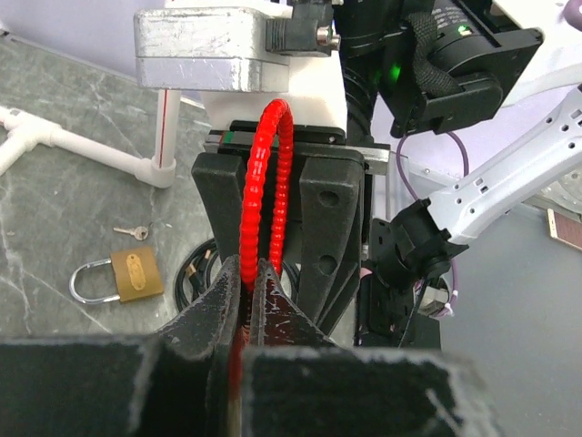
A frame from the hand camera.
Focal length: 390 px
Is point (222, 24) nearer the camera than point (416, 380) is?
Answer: no
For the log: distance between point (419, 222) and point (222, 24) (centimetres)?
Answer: 43.3
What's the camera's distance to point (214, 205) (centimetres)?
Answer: 16.9
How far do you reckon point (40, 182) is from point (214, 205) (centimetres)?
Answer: 45.2
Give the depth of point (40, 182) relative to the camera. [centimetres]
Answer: 50.4
